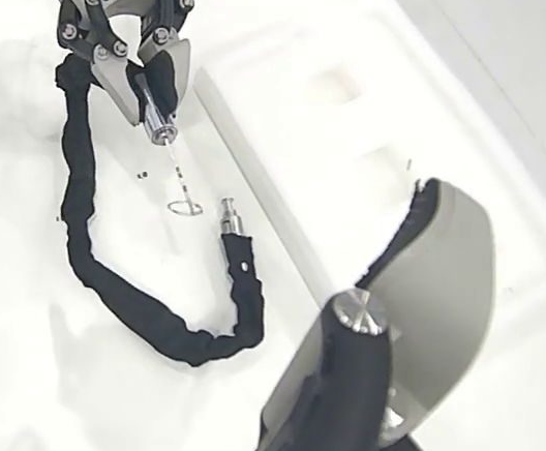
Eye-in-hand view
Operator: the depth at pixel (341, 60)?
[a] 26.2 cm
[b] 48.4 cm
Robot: [b]
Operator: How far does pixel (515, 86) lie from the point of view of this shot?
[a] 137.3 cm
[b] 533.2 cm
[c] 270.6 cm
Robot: [a]
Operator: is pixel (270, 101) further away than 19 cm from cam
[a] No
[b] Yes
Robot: [b]
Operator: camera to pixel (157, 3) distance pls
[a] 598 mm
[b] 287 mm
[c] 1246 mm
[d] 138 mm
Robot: [b]
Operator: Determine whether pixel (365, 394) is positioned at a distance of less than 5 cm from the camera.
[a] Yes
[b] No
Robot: [b]
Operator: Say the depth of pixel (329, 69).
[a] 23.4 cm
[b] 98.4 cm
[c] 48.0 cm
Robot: [c]
